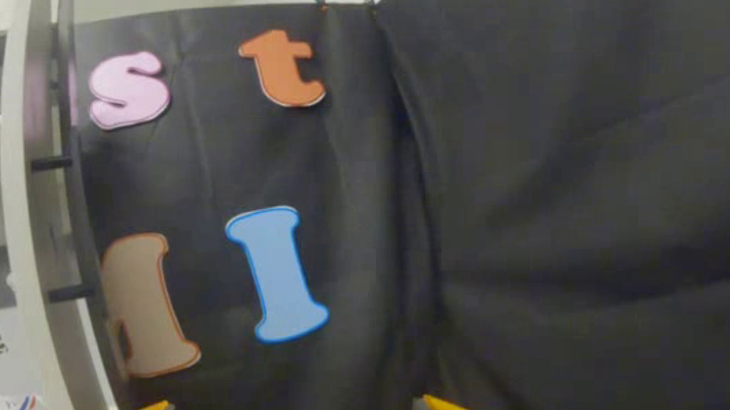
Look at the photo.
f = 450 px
the point at 220,56 range from camera: 100.0 cm.
closer: the point at 137,38 or the point at 640,125: The point at 640,125.
estimated depth of the point at 393,74: 116.3 cm.
farther one between the point at 526,25 and the point at 617,129: The point at 526,25.
camera depth of the point at 29,82: 22.9 cm.
3D dist the point at 526,25 to the point at 29,82: 89.0 cm.
real distance the point at 617,129 to the point at 220,56: 90.4 cm.
range the point at 393,74 to the point at 640,125: 69.8 cm.
